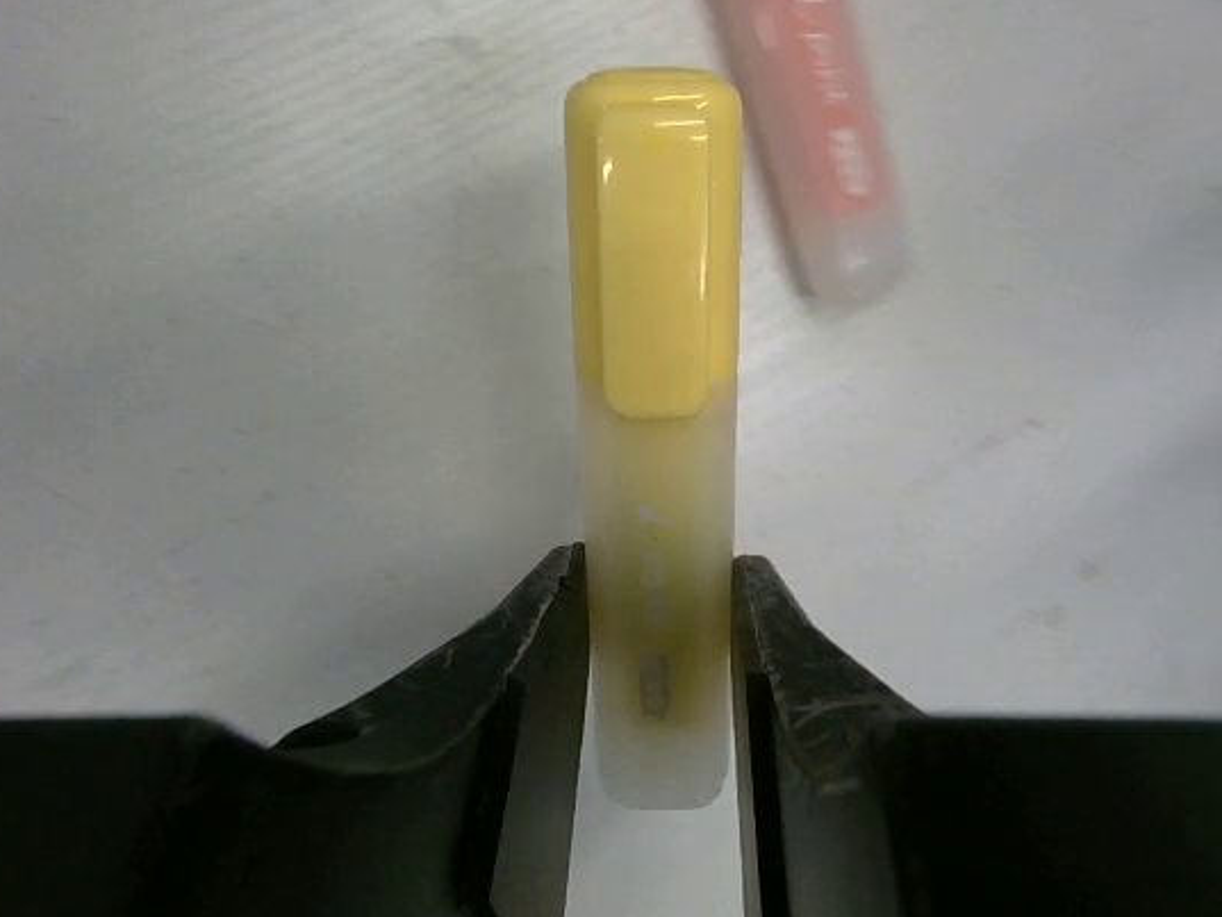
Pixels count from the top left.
Roughly how long would you say the yellow highlighter seen at (654, 135) is in m? Tell me briefly.
The span of the yellow highlighter seen at (654, 135) along its longest direction is 0.114 metres.
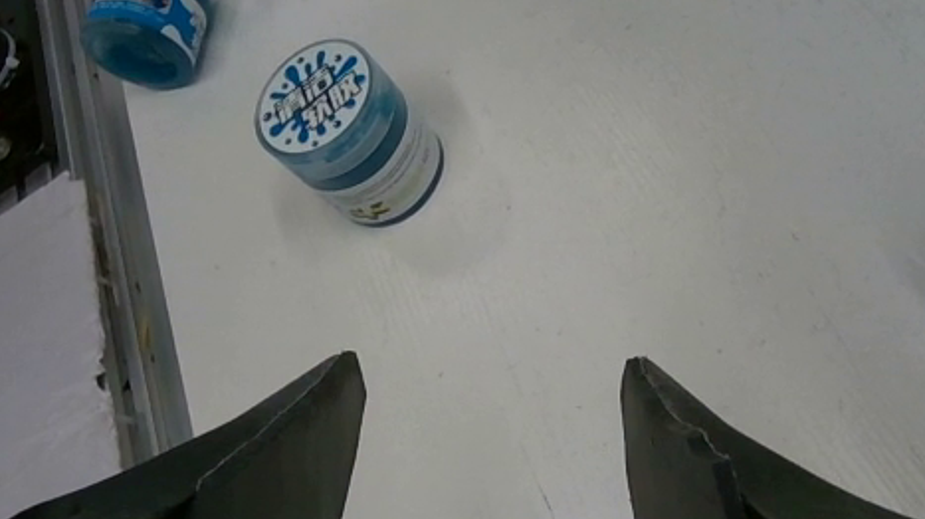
Roughly how long would you say the blue-labelled jar seen at (335, 121) is in m? Tell me briefly.
The span of the blue-labelled jar seen at (335, 121) along its longest direction is 0.092 metres.
